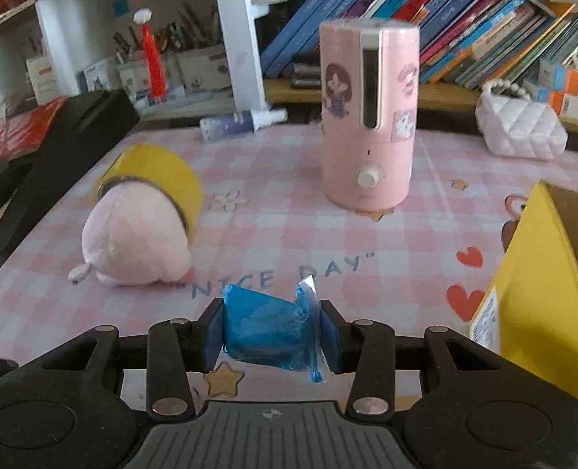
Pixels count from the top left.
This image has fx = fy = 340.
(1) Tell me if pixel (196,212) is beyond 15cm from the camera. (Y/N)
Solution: Y.
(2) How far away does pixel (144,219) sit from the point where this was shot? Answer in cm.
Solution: 22cm.
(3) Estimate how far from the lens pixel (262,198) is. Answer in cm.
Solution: 34cm.
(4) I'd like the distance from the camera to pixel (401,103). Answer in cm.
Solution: 24cm.
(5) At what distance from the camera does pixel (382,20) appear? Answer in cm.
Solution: 24cm.
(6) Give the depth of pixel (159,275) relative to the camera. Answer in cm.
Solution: 24cm.
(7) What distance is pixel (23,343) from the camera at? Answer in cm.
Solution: 21cm.
